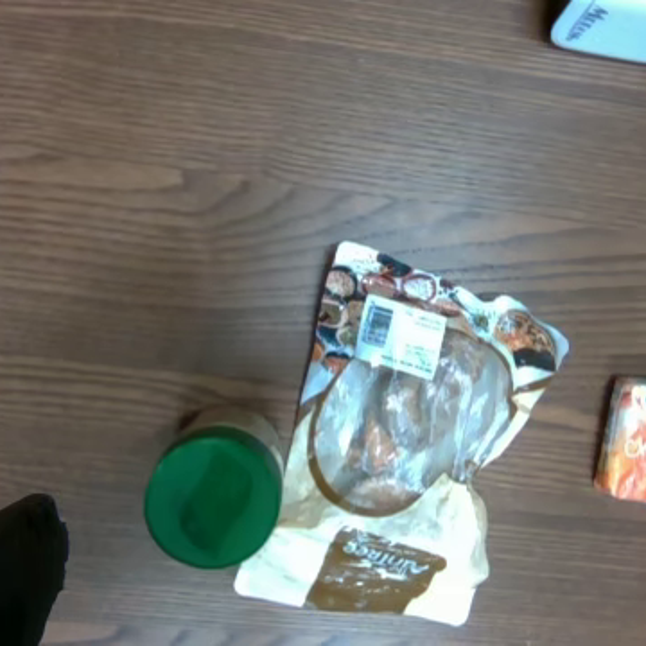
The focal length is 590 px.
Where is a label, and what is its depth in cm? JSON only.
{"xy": [399, 331], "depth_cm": 34.0}
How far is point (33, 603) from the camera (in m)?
0.090
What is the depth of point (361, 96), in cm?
36.3
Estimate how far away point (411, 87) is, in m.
0.366
